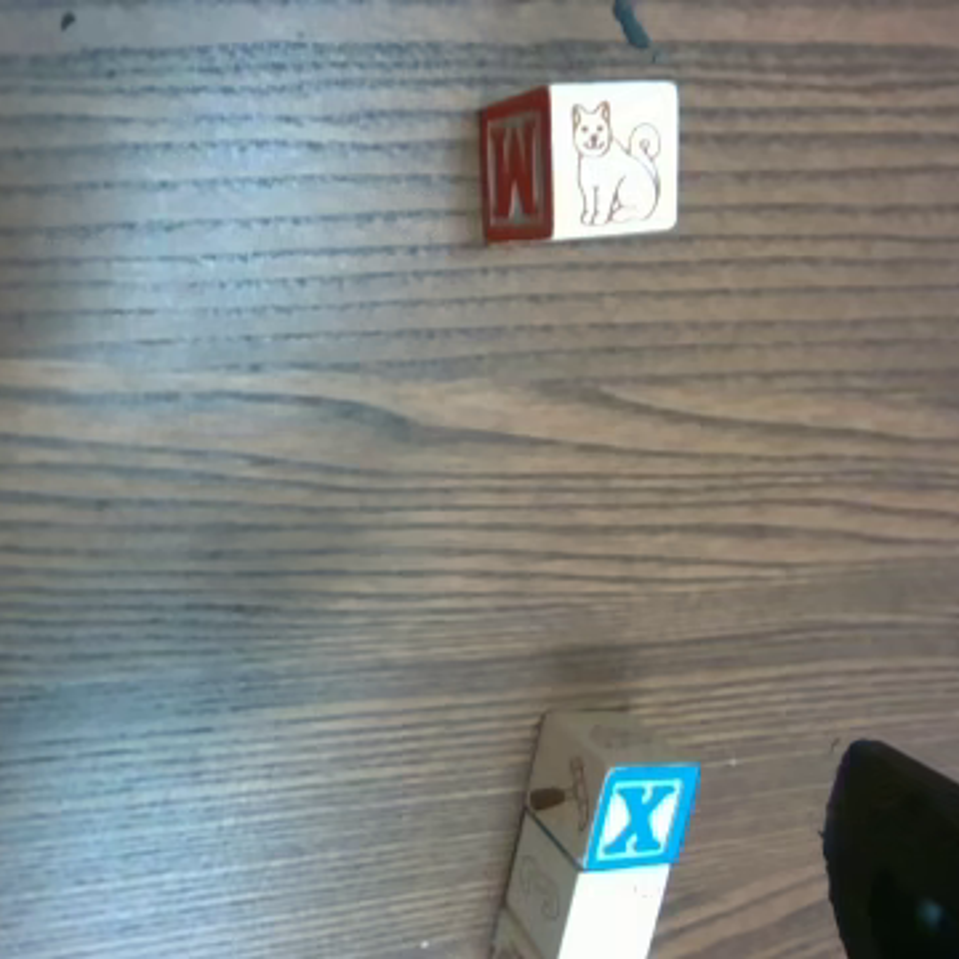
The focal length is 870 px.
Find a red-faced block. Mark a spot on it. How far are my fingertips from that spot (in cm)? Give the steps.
Where the fingertips would meet: pixel (356, 788), depth ≈ 9.5 cm
Red-faced block: pixel (515, 174), depth ≈ 18.4 cm
Forward = object depth - fingertip depth = 18.4 - 9.5 = 8.9 cm
Right of the fingertips ≈ 3.3 cm
Down from the fingertips ≈ -9.9 cm
Total distance = sqrt(forward^2 + right^2 + down^2) = sqrt(8.9^2 + 3.3^2 + (-9.9)^2) = 13.7 cm
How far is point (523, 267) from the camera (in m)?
0.21
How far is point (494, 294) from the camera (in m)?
0.21
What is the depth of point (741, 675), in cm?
26.3
